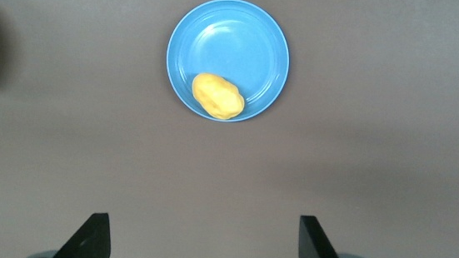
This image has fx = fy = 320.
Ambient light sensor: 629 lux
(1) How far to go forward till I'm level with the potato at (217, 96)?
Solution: 34.8 centimetres
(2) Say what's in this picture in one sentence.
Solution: A yellow, lumpy, potato-like object sits on a round blue plate on a plain grey surface, with two dark gripper fingers at the bottom edge.
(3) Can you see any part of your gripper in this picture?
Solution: Yes, two dark gripper fingers show at the bottom edge.
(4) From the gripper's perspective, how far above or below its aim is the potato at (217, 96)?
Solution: 3.4 centimetres up
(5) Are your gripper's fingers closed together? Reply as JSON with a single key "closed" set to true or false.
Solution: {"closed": false}
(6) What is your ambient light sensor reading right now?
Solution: My ambient light sensor reads 629 lux.
